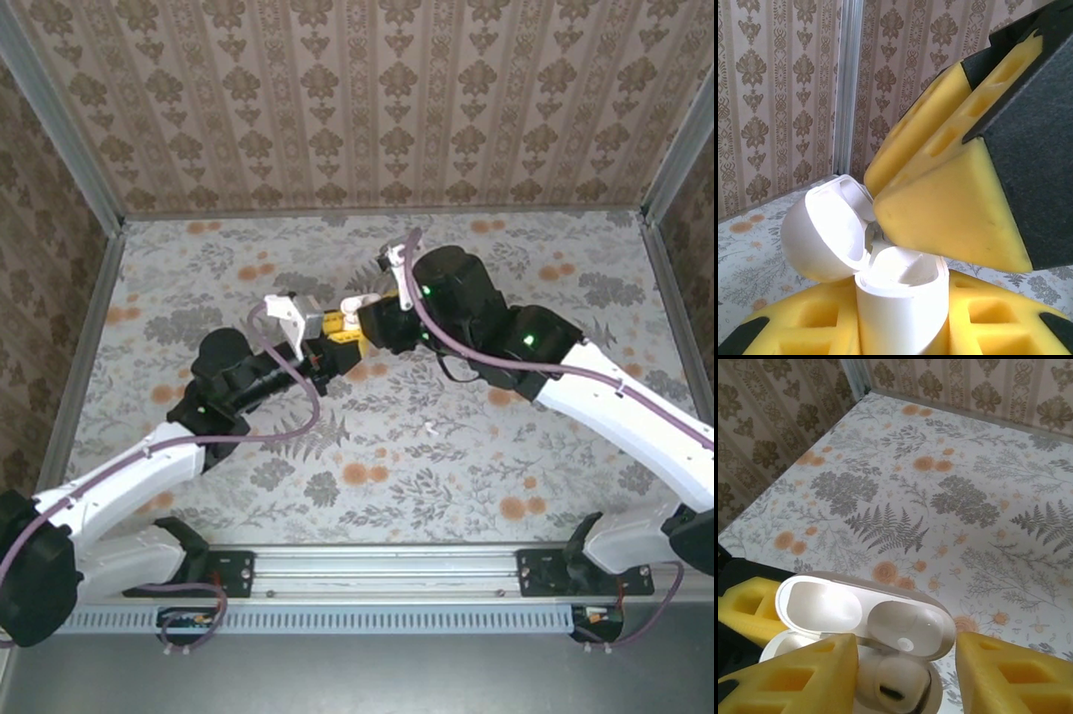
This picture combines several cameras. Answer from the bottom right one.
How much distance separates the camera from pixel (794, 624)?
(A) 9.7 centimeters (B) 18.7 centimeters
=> A
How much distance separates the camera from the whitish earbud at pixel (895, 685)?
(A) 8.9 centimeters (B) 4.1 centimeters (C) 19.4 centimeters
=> A
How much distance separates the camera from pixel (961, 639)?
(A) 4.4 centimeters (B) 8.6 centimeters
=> B
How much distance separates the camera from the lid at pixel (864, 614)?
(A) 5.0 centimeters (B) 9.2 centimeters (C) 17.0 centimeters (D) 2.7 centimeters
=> B
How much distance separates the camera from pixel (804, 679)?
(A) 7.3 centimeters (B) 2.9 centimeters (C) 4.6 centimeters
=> A
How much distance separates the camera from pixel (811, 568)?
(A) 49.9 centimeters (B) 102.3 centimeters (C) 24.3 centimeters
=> A
